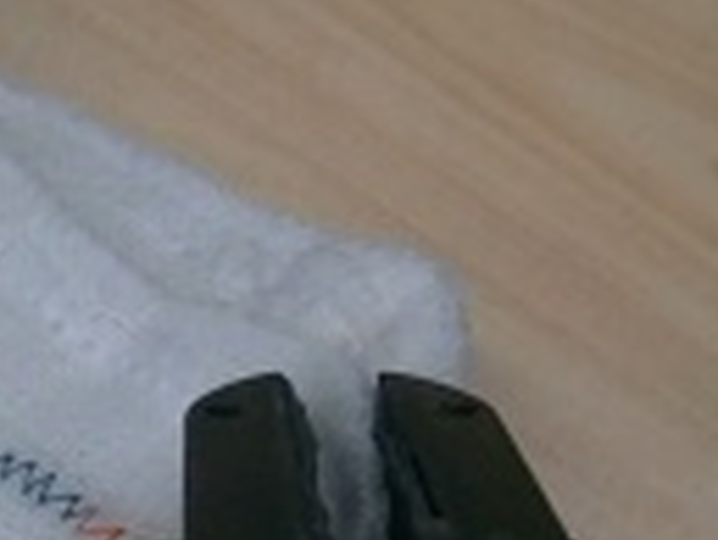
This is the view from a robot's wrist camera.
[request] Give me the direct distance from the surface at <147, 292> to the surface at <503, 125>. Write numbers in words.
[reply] six centimetres
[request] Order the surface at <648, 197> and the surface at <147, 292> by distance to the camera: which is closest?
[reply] the surface at <147, 292>
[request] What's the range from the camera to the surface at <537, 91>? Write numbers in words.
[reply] seventeen centimetres
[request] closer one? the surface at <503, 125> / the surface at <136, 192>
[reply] the surface at <136, 192>
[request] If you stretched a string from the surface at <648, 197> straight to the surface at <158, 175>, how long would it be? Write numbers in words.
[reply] six centimetres
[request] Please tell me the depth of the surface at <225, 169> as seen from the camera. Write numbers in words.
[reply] sixteen centimetres
